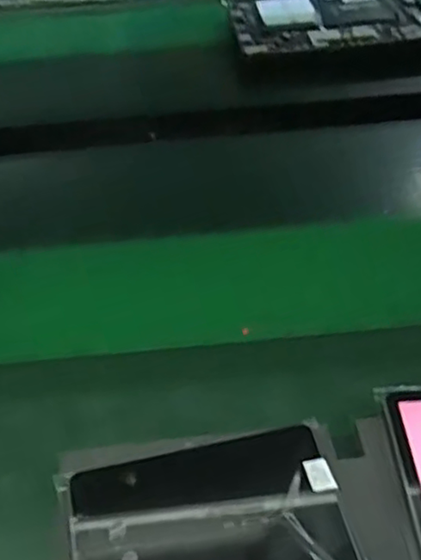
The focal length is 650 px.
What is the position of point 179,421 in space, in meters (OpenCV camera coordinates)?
(-0.023, 0.103, 0.471)

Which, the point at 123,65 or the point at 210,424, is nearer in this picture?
the point at 210,424

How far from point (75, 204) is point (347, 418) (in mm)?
484

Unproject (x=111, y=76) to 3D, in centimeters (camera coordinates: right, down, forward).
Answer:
(-15.5, -31.6, 102.8)

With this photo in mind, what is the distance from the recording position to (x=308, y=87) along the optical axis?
2.934ft

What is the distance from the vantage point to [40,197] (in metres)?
0.810

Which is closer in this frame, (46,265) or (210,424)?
(210,424)

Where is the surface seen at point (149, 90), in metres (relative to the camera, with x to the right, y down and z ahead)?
(-0.094, -0.291, 1.016)

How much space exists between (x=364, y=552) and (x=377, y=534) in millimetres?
17

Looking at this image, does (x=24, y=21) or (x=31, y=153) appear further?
(x=24, y=21)

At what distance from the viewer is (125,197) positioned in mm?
838

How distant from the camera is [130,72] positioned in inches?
39.85

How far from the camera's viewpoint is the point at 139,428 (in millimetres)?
464

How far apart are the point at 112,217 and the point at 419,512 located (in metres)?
0.552

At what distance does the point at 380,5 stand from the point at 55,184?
19.71 inches

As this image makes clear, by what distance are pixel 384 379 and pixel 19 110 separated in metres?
0.817

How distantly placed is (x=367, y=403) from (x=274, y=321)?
1.129ft

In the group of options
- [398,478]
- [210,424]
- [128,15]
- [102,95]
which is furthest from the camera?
[102,95]

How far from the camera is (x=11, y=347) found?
78.9cm

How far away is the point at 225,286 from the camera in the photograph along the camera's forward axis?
82.8 cm

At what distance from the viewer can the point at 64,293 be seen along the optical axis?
0.813 meters

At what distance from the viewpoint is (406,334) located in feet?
1.654

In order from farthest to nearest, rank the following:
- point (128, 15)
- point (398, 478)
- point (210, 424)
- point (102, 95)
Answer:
point (102, 95), point (128, 15), point (210, 424), point (398, 478)
